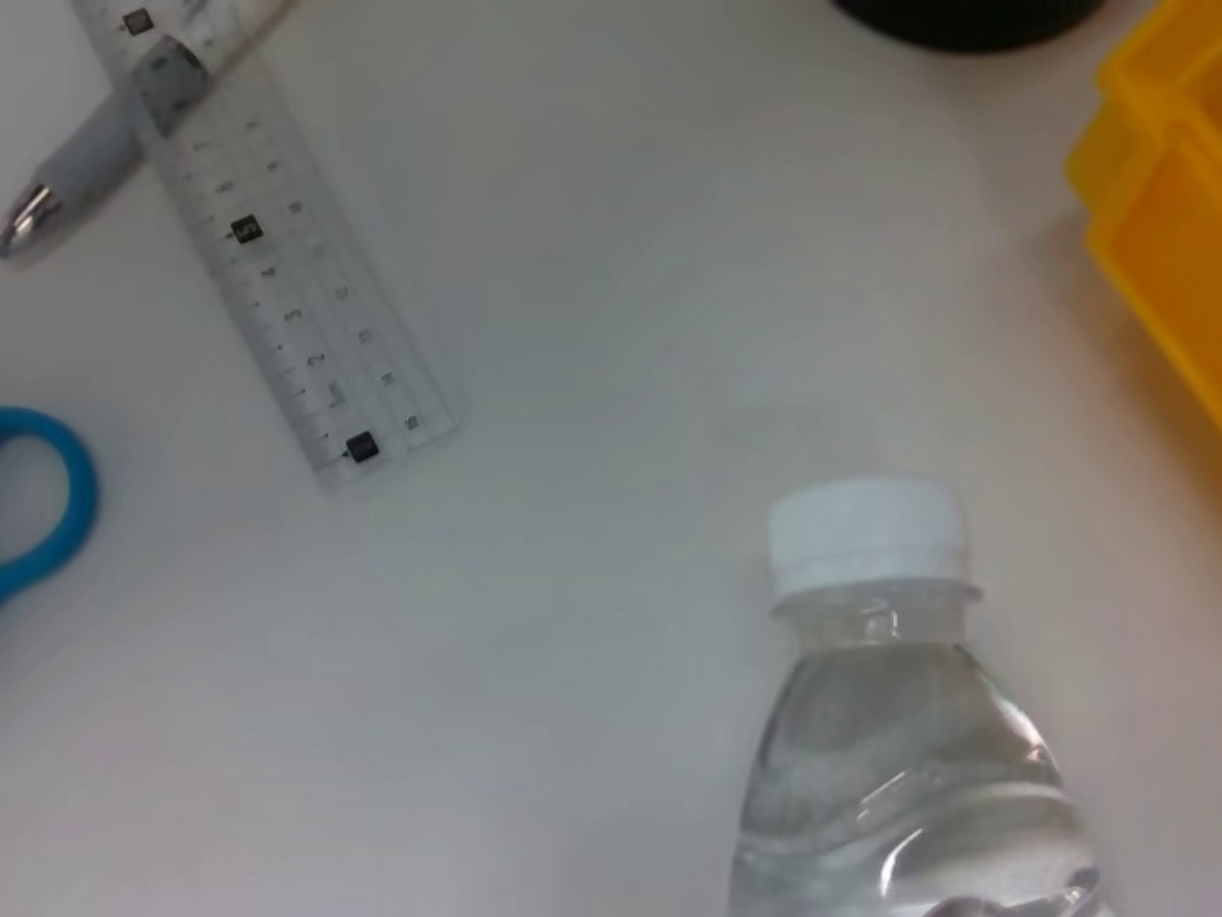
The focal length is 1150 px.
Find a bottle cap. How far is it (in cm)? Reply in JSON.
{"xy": [867, 530], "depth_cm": 20.2}
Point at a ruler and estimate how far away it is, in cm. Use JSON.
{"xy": [340, 363], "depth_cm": 22.9}
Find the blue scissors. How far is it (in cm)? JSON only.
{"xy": [20, 574], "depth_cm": 21.5}
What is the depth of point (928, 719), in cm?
19.5
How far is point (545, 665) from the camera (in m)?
0.21
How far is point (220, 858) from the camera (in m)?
0.20
